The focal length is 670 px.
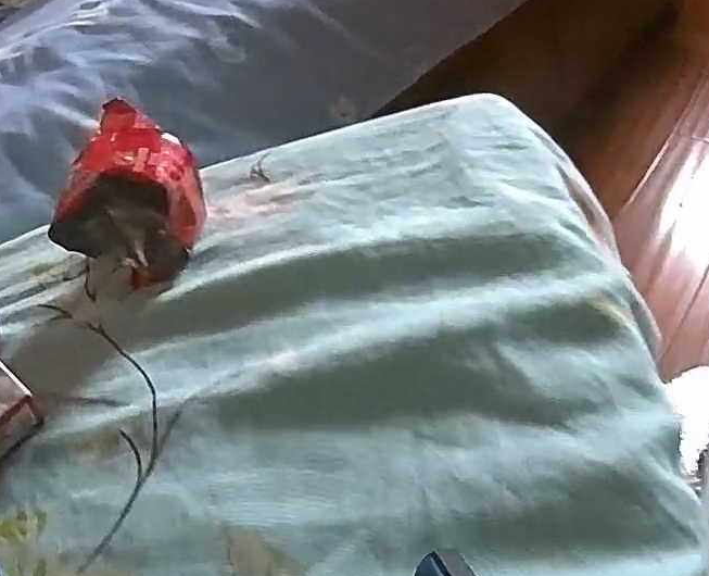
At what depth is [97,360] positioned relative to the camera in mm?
249

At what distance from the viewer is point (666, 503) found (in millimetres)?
140

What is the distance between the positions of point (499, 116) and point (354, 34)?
45.2 cm

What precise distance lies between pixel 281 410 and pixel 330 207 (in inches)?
4.25

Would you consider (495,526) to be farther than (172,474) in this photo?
No

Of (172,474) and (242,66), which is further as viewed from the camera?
(242,66)

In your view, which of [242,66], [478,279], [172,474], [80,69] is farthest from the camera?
[242,66]

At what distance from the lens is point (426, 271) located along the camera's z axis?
0.224m

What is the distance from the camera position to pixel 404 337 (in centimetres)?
20.0

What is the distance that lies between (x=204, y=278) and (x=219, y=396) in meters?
0.067

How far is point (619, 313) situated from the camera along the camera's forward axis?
7.43 inches

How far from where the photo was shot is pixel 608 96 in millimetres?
1294

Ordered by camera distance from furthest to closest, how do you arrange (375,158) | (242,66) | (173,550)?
(242,66)
(375,158)
(173,550)

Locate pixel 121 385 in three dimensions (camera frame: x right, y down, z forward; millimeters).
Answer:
(-84, 35, 231)

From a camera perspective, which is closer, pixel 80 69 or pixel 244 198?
pixel 244 198

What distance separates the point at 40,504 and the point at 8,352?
106 mm

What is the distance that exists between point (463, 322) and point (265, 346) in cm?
6.7

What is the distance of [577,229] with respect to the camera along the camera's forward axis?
22.5cm

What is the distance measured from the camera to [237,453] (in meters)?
0.188

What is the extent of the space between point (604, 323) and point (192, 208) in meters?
0.171

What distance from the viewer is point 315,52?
66.5cm

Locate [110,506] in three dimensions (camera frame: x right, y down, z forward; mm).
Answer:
(-73, 66, 187)

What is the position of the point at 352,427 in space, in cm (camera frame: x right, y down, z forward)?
(0.0, 3.8, 18.3)
